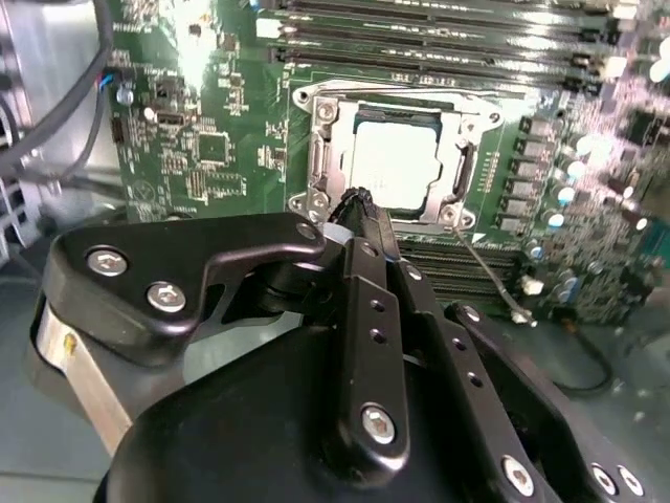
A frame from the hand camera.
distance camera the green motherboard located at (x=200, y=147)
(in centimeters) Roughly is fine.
Roughly 22 cm.
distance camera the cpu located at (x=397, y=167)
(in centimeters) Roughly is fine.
Roughly 21 cm.
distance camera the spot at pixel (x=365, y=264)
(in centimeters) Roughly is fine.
Roughly 11 cm.
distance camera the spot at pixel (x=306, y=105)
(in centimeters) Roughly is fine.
Roughly 20 cm.
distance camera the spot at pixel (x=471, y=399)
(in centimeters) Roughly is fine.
Roughly 8 cm.
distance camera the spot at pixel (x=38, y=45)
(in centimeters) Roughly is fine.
Roughly 21 cm.
